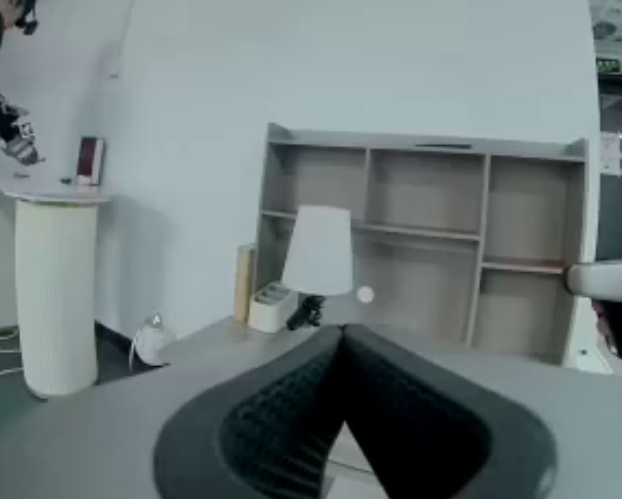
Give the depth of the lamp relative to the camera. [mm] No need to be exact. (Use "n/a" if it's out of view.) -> 704 millimeters
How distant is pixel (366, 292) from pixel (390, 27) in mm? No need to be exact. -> 870 millimeters
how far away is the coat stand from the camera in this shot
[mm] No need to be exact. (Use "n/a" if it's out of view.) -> n/a
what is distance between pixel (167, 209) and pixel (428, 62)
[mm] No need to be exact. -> 1127 millimeters
